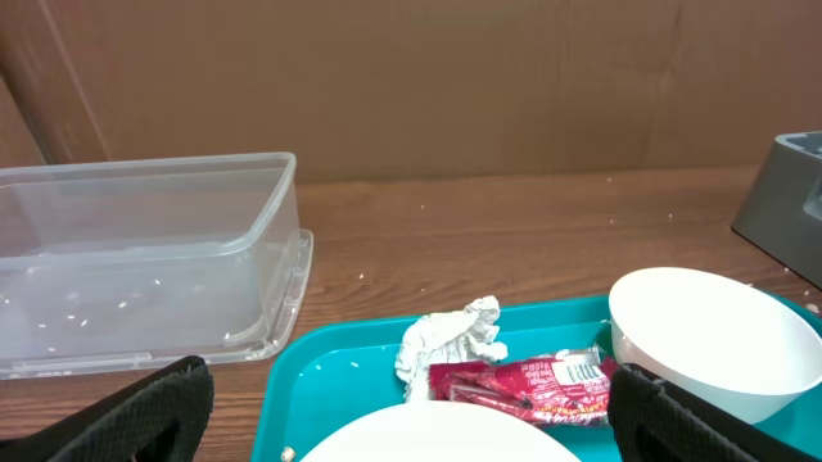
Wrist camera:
**wrist cam: the red wrapper above or below the jaws' center line, how far
Answer in m. Leave out the unit. Use signs: + is up.**
-0.140

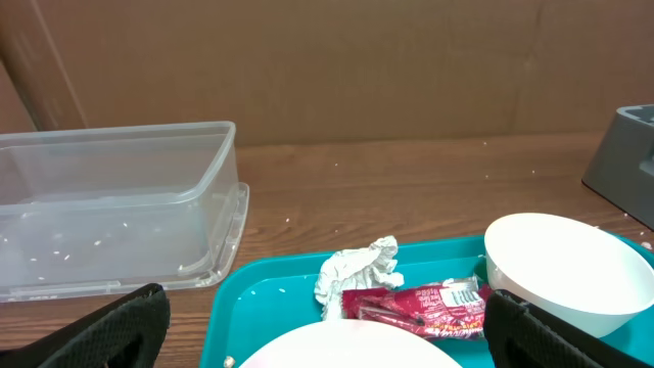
**wrist cam: the red wrapper above or below the jaws' center line, how far
Answer in m. Leave out the unit. Use signs: + is up.**
-0.141

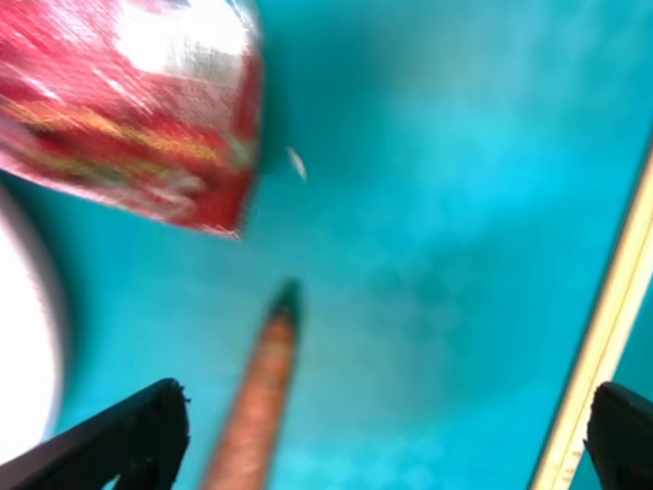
**wrist cam: the wrapper above or below the jaws' center line, how far
Answer in m. Leave out the unit. Use signs: + is up.**
0.059

